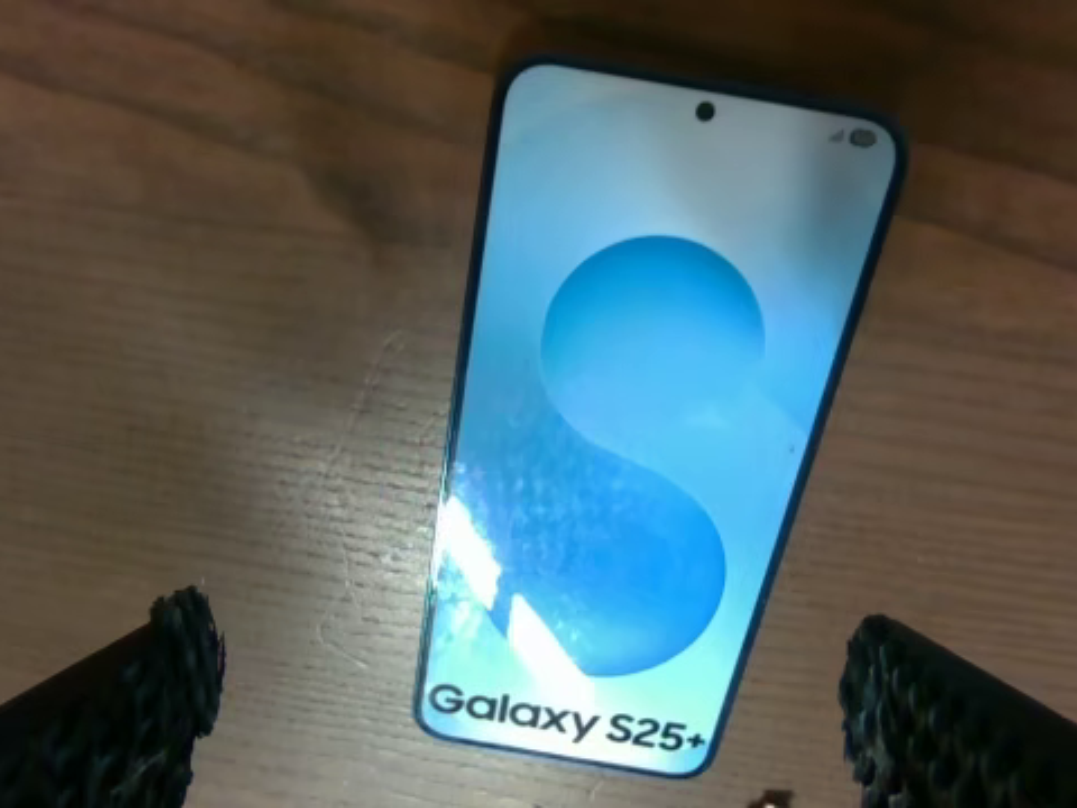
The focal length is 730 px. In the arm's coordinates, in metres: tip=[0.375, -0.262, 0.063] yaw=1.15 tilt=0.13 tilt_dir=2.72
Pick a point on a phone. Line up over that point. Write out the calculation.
Phone: pixel (669, 427)
Going straight down, the gripper lands at: (523, 474)
Error right in the image ≈ 0.029 m
Error up in the image ≈ 0.012 m
Image right, in the arm's axes = (cos(yaw), sin(yaw)) = (cos(1.15), sin(1.15)) = (0.408, 0.913)
Image up, in the arm's axes = (-sin(yaw), cos(yaw)) = (-0.913, 0.408)
Move = error right × image right + error up × image up = 0.029 × (0.408, 0.913) + 0.012 × (-0.913, 0.408) = (0.001, 0.031) m
New position = tip + move = (0.375, -0.262) + (0.001, 0.031) = (0.376, -0.231) m
Distance to move = √(0.001² + 0.031²) = 0.031 m
Lined up already (within 0.02 m)? 0.031 ≥ 0.02, so no
